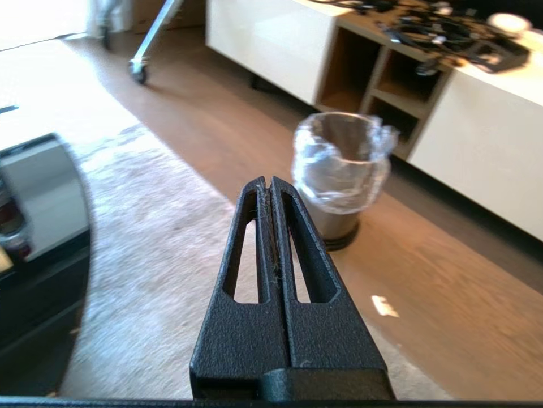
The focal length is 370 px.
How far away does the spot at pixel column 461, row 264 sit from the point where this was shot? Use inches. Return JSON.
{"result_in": 41.4}
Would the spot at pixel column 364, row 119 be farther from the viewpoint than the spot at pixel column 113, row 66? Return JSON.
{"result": false}
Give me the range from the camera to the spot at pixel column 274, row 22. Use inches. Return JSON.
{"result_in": 50.6}
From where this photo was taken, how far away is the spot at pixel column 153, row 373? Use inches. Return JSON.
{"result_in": 29.0}
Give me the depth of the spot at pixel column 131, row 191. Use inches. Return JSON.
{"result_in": 42.5}
